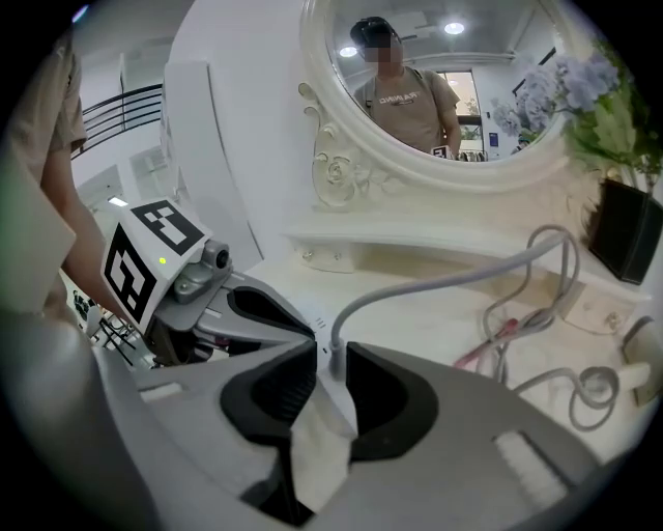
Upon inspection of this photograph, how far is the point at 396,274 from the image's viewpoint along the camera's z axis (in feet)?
0.942

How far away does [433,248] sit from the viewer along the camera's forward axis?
189 mm

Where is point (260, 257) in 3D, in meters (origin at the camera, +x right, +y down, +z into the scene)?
(-0.485, -0.054, 1.006)

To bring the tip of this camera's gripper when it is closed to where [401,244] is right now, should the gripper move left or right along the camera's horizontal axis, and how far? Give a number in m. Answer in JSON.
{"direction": "right", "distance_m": 0.105}

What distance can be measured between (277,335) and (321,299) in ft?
0.504

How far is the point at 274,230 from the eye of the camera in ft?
2.459

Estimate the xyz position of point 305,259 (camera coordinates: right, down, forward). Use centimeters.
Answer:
(-6.0, -1.3, 34.5)

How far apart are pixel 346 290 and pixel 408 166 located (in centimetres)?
24.9

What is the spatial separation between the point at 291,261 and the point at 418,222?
31.1 cm

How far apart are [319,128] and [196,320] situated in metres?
0.404

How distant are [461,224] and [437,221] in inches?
1.68

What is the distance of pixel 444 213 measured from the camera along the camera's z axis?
0.790ft

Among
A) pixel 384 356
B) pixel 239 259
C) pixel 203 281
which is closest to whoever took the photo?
pixel 384 356

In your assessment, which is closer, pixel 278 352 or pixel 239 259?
pixel 278 352

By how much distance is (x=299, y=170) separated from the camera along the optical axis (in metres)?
0.456

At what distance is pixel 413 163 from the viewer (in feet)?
0.739

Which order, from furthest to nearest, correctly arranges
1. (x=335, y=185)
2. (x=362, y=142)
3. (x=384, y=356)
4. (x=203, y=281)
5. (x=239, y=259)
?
1. (x=239, y=259)
2. (x=335, y=185)
3. (x=362, y=142)
4. (x=203, y=281)
5. (x=384, y=356)

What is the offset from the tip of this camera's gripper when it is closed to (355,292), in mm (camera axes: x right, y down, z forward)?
(48, -6, 163)

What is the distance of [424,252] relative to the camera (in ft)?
0.993

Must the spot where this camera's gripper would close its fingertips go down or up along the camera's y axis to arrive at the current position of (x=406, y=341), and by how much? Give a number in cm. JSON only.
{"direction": "down", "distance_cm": 4.1}

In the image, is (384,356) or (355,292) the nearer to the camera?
(384,356)

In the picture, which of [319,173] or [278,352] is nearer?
[278,352]

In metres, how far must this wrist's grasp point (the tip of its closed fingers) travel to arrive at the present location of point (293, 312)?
0.069

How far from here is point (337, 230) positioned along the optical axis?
28.0cm

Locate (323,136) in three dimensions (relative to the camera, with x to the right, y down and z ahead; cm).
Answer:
(-1.9, -28.4, 28.8)

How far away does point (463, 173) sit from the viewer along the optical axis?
0.609 ft

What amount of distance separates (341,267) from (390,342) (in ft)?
0.564
